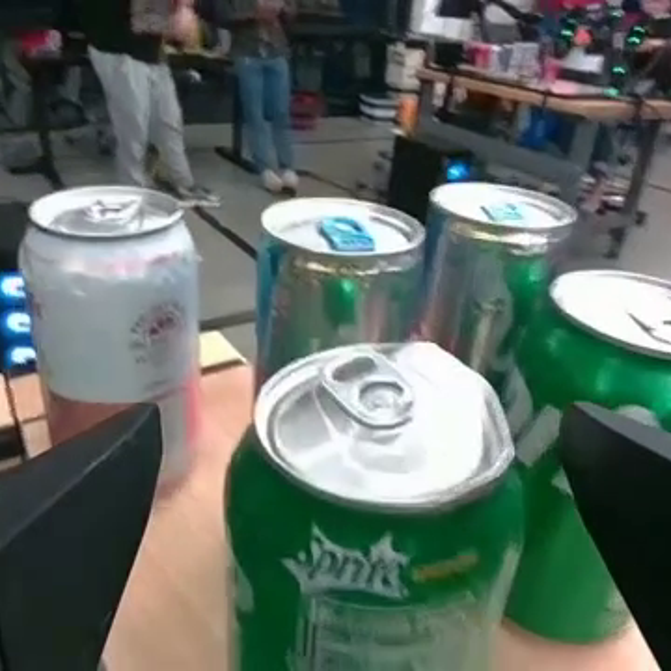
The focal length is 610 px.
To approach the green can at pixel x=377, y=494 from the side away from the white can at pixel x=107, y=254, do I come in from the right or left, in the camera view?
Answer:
right
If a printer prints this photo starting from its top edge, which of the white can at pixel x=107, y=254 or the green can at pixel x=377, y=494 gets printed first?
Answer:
the white can
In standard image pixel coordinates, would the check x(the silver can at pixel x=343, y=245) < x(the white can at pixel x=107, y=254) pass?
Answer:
no
